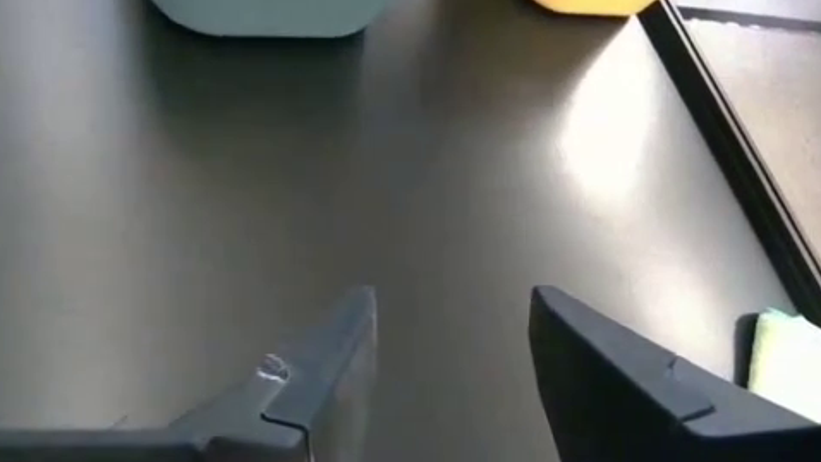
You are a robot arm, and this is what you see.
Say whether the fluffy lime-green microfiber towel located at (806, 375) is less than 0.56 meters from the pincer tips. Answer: Yes.
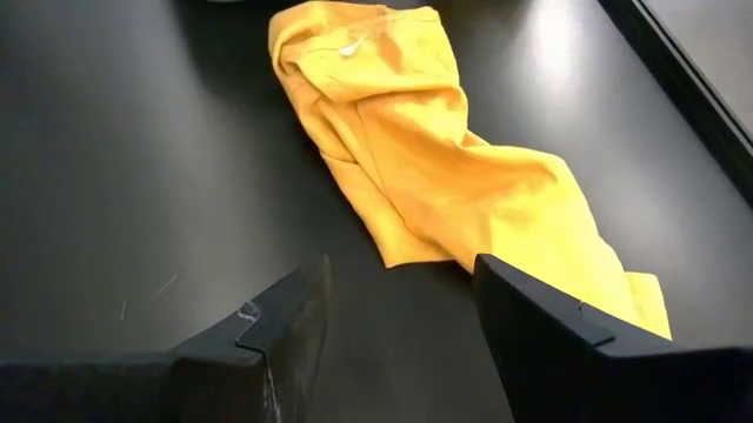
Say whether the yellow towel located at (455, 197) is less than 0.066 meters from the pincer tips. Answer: No.
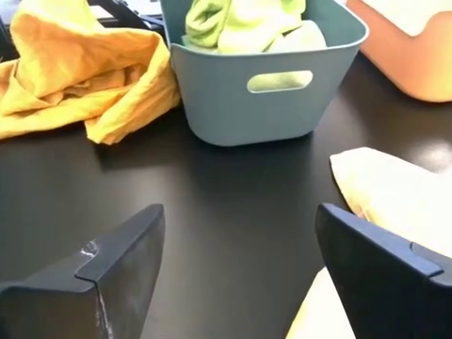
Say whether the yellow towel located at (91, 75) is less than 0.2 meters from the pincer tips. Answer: No.
